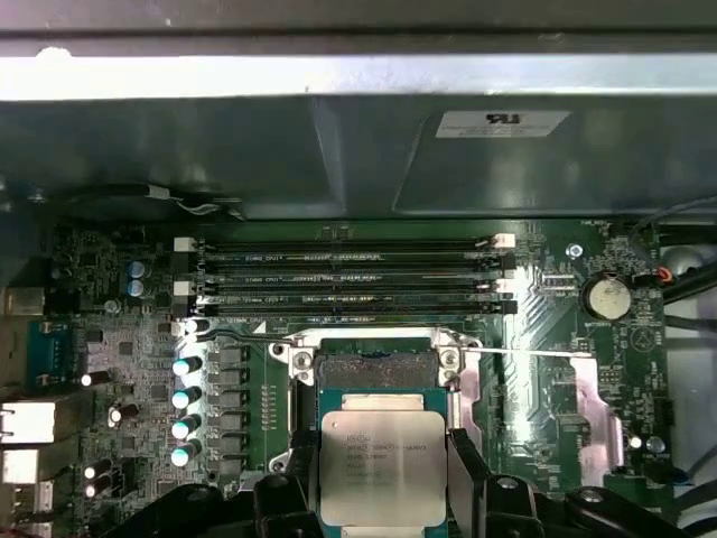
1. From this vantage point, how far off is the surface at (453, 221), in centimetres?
21.8
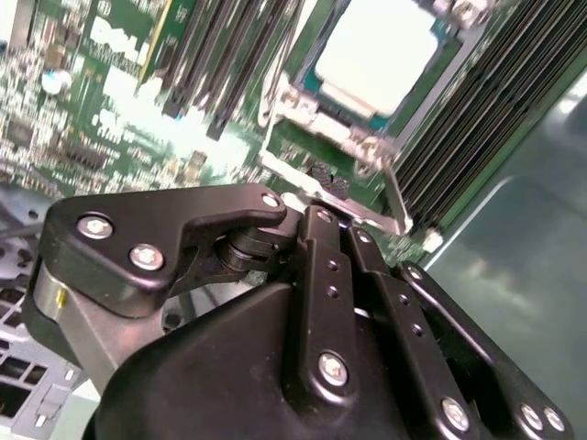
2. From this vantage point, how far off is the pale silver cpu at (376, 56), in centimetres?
15.7
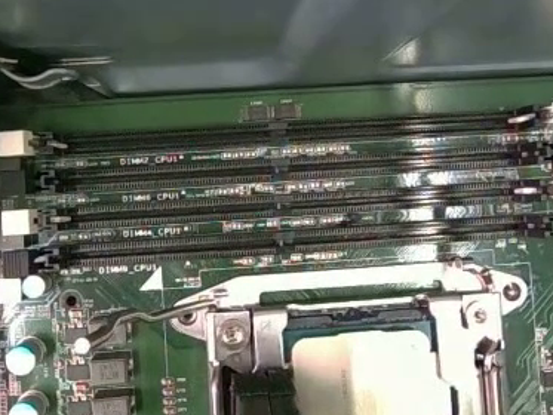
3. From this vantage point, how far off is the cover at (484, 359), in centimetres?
17.1
